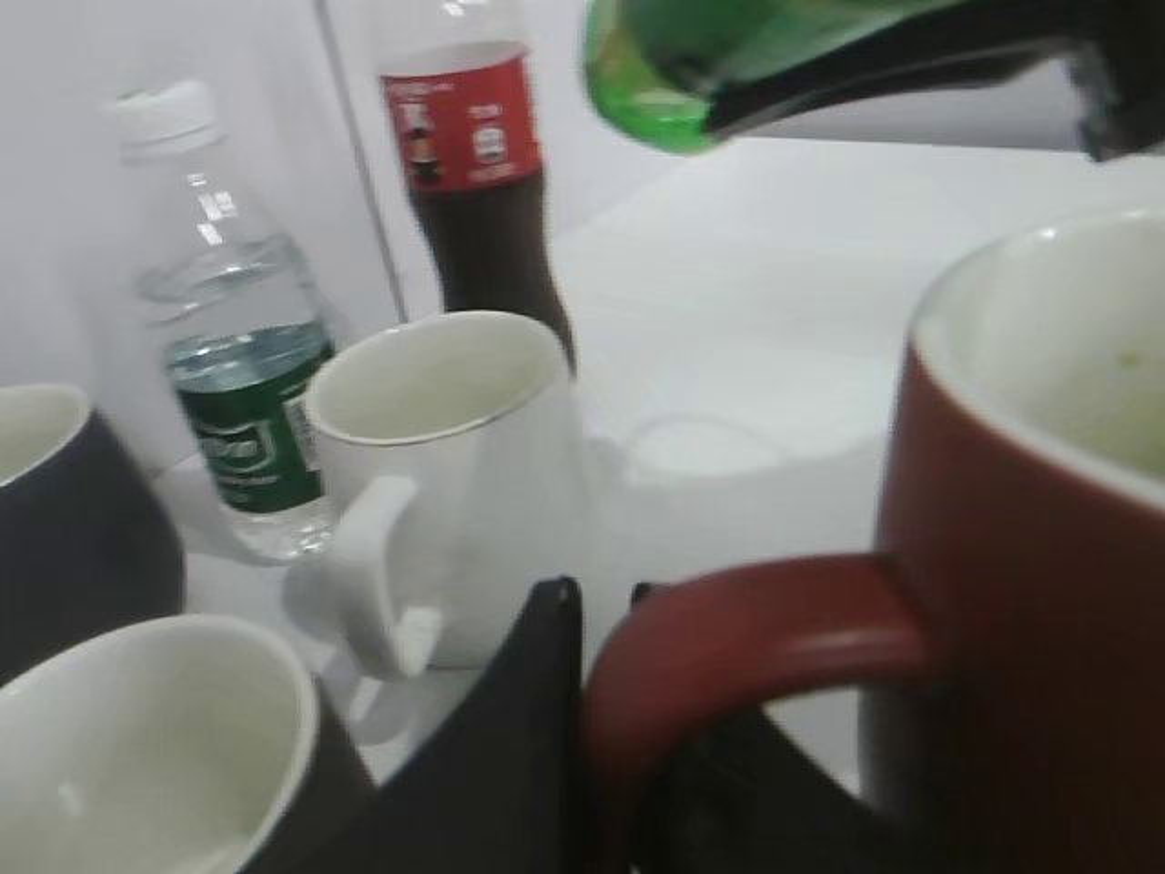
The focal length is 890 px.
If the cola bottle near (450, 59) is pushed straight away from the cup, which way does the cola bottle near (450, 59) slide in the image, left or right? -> right
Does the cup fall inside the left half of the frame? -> yes
